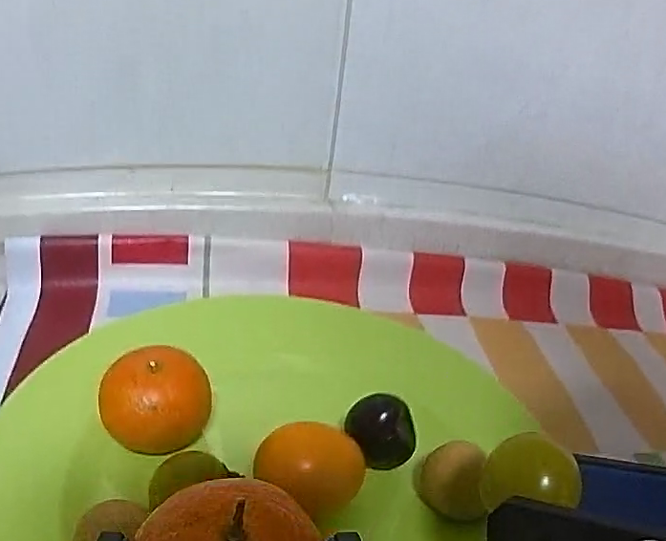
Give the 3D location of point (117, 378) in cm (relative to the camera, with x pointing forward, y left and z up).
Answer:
(19.2, 7.5, -3.6)

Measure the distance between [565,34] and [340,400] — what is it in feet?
0.830

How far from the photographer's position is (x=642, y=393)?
30.4cm

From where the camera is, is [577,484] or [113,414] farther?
[113,414]

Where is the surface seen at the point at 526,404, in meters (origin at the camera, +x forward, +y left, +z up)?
(0.274, -0.097, -0.062)

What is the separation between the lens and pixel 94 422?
0.198 meters

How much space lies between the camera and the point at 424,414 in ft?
0.781

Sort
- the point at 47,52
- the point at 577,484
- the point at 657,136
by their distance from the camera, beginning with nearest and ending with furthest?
the point at 577,484 → the point at 47,52 → the point at 657,136

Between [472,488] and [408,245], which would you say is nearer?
[472,488]

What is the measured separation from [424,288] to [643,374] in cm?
14.7

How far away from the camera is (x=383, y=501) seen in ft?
0.655

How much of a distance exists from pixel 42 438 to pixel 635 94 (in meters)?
0.388

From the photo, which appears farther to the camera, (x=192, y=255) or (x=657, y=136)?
(x=657, y=136)

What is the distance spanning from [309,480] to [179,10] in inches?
9.02

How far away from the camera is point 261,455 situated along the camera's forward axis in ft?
0.598

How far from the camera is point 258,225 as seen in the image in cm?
31.9

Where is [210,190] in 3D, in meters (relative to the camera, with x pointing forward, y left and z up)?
(0.317, 0.065, 0.045)

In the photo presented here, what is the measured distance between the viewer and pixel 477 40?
308 mm

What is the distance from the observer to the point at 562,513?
0.398ft

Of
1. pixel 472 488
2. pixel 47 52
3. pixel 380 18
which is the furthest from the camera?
pixel 380 18

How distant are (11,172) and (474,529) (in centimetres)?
28.7

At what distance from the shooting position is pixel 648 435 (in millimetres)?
271

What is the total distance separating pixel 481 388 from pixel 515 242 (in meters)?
0.142
